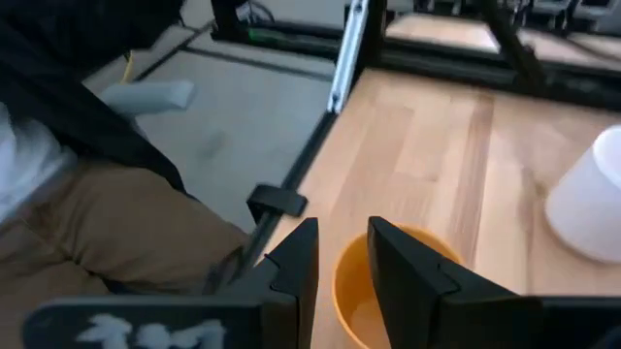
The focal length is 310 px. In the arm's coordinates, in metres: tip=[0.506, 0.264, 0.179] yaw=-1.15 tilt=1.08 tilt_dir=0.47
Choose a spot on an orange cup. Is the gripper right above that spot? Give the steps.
Orange cup: pixel (365, 331)
Spot straight below the gripper: below the picture
Offset right in the picture ≈ 0.016 m
Offset up in the picture ≈ 0.013 m
Picture right, in the arm's axes = (cos(yaw), sin(yaw)) = (cos(-1.15), sin(-1.15)) = (0.408, -0.913)
Picture up, in the arm's axes = (-sin(yaw), cos(yaw)) = (0.913, 0.408)
Move = offset right × picture right + offset up × picture up = 0.016 × (0.408, -0.913) + 0.013 × (0.913, 0.408) = (0.018, -0.009) m
New position = tip + move = (0.506, 0.264) + (0.018, -0.009) = (0.524, 0.255) m
Length of the move = √(0.018² + (-0.009)²) = 0.02012 m
Lined up (within 0.02 m)? 0.02012 ≥ 0.02, so no
